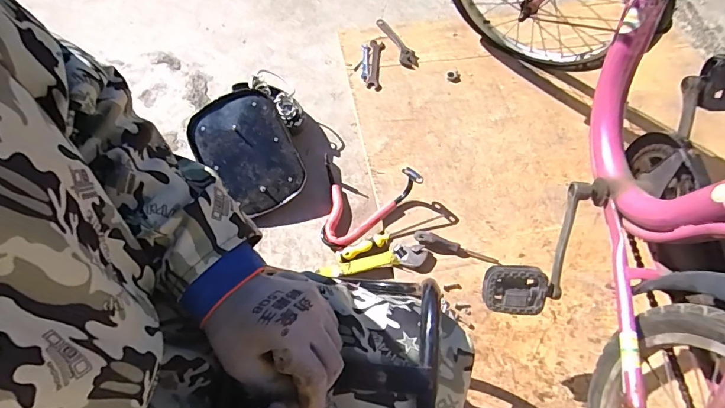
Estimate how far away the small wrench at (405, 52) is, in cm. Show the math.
Opposite edges: (380, 18), (414, 68)
Physical size across the line of sight ≈ 16.8 cm
Size in pixels = √((414 - 380)² + (68 - 18)²) = 60 px
Focal length ≈ 410 px
Distance from the camera = focal length · physical size / size in pixels = 410 · 16.8 / 60 = 114.8 cm
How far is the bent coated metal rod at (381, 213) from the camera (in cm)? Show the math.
Opposite edges: (329, 181), (423, 181)
Physical size across the line of sight ≈ 20.5 cm
Size in pixels = 423 - 329 = 94 px
Distance from the camera = focal length · physical size / size in pixels = 410 · 20.5 / 94 = 89.4 cm
